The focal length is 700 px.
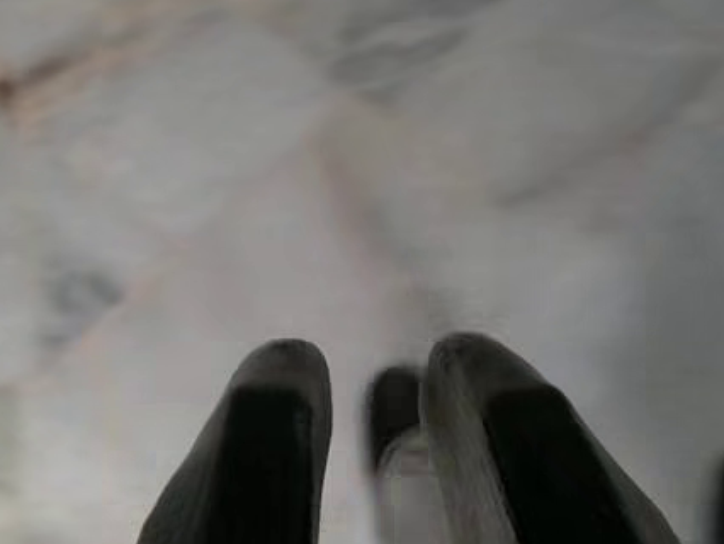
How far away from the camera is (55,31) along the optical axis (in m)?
0.75

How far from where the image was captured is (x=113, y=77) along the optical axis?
2.437ft

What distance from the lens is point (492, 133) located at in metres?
0.73

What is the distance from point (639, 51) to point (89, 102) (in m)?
0.59

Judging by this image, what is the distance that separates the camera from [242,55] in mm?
740

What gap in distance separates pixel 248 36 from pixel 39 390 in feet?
1.40

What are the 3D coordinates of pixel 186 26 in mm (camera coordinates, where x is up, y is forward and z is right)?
(262, 748, -189)

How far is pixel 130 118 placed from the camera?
73.5 centimetres

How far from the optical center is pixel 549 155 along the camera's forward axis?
2.400ft

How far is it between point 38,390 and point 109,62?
14.03 inches

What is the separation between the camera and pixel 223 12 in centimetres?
74.8

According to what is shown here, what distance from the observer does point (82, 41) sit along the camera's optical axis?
75.1cm

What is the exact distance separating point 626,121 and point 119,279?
0.55 m

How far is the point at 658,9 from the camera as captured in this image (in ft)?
2.54

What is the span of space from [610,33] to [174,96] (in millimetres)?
468

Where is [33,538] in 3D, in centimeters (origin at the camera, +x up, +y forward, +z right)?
(-27.0, 67.2, -33.5)

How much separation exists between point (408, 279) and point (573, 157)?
0.22 metres

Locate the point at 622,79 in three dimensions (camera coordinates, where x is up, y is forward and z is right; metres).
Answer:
(0.202, 0.758, 0.274)
